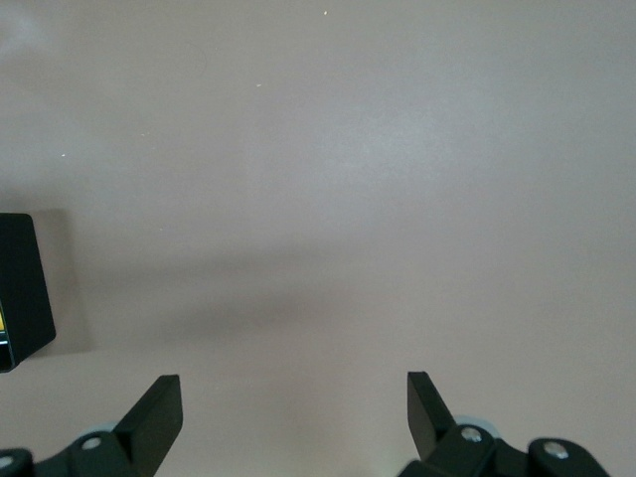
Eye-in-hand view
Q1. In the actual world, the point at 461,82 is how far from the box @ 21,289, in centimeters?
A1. 74.3 cm

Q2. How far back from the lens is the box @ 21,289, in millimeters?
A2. 584 mm

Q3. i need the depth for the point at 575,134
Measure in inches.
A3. 23.0 in

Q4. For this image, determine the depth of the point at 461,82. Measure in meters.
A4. 0.581 m

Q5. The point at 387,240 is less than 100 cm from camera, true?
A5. yes

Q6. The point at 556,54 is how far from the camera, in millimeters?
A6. 569 mm

